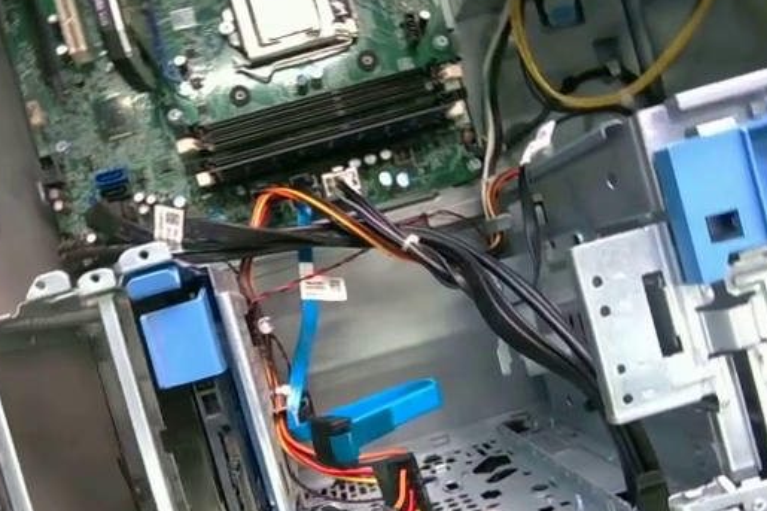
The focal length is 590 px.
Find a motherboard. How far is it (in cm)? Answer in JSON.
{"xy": [189, 79], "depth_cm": 33.1}
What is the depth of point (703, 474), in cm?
20.8
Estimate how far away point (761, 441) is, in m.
0.196
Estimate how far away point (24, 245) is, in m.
0.290
